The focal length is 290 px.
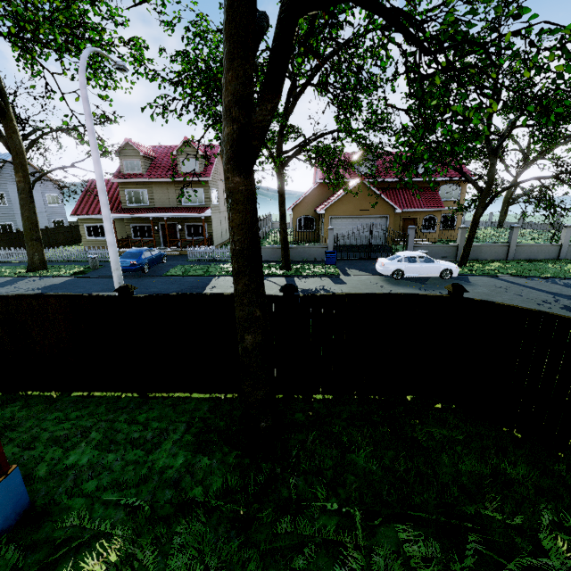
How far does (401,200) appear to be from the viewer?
94.2ft

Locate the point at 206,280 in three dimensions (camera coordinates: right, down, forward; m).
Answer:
(-4.71, -0.29, 17.02)

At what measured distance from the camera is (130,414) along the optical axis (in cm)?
599

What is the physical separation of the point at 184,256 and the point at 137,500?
2124 centimetres

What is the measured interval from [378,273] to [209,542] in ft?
54.1

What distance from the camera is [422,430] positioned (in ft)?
18.0

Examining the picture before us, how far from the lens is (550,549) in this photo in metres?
3.63

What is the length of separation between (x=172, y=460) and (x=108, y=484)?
94 centimetres

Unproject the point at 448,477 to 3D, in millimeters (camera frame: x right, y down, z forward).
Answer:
(2533, 2991, 4441)

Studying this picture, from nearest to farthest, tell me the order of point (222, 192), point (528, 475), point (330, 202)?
point (528, 475) → point (330, 202) → point (222, 192)

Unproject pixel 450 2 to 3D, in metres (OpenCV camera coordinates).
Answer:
(2.36, -4.06, 4.09)

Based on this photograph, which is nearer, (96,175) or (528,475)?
(528,475)

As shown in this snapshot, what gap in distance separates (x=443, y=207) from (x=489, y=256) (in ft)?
28.0

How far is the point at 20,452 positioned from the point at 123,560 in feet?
10.4

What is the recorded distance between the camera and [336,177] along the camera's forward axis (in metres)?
15.6

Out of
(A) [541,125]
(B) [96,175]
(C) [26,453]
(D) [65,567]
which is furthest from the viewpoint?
(A) [541,125]

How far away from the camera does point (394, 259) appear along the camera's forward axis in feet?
56.1

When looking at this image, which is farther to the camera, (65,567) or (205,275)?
(205,275)

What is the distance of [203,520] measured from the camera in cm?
386

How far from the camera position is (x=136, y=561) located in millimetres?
3402

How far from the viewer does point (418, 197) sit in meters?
7.02

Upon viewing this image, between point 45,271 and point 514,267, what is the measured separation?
102ft

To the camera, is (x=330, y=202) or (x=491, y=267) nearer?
(x=491, y=267)
